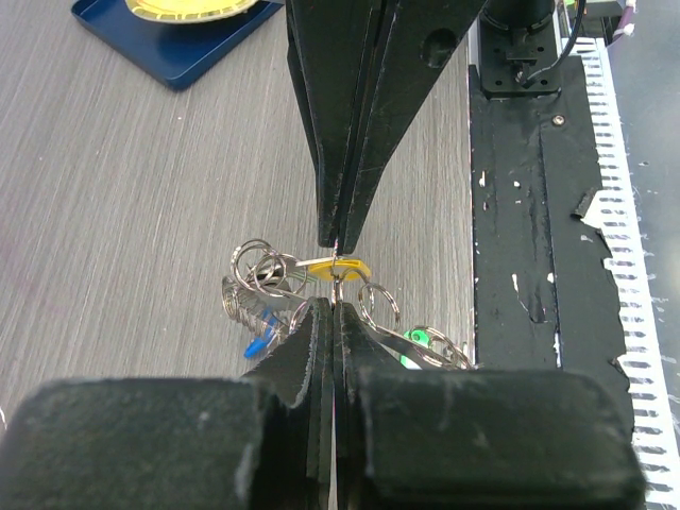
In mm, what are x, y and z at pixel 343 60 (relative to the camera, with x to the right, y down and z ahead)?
(1, -50, 104)

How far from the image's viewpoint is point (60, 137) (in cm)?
43.6

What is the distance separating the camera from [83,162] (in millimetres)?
420

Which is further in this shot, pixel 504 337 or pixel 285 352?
pixel 504 337

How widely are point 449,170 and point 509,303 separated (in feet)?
0.414

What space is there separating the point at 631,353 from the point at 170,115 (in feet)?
1.513

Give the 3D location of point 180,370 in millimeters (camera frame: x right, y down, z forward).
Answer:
(-128, 90, 331)

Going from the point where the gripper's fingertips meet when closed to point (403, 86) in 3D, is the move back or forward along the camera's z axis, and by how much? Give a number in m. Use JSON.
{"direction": "back", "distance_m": 0.041}

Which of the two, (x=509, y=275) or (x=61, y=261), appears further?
(x=61, y=261)

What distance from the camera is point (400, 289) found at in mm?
334

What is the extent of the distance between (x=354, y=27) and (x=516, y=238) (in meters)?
0.280

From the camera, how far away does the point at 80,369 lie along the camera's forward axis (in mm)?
342

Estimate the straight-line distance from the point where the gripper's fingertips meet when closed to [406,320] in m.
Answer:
0.186

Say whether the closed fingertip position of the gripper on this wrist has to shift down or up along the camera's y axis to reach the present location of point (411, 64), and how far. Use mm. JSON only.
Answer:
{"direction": "up", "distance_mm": 67}

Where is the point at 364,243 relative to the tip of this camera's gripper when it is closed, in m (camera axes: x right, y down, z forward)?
(0.023, -0.030, 0.202)

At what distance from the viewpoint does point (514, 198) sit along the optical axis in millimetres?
351

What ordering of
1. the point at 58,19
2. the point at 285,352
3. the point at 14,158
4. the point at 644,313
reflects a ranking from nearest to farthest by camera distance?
the point at 285,352, the point at 644,313, the point at 14,158, the point at 58,19

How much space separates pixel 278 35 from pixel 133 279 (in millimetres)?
299

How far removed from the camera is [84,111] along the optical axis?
44.6cm

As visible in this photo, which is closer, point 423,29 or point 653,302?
point 423,29

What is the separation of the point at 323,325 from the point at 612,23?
46.7 cm

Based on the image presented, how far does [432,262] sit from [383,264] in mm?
40

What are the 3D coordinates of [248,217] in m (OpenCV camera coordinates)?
(-0.083, -0.036, 0.374)

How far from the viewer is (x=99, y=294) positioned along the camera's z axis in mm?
364

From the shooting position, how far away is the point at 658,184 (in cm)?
34.0

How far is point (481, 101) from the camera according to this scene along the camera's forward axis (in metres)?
0.390

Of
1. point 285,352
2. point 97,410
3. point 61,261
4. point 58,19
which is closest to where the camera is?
point 97,410
